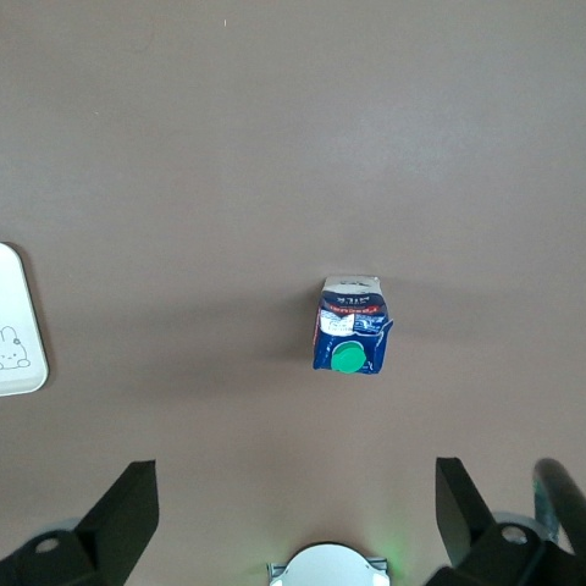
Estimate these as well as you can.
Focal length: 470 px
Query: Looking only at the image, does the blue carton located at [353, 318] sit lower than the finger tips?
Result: no
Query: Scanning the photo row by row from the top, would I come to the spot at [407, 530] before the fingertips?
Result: no
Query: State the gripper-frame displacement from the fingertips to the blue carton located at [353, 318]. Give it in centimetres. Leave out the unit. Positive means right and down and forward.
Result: [+3.8, -0.3, +29.8]
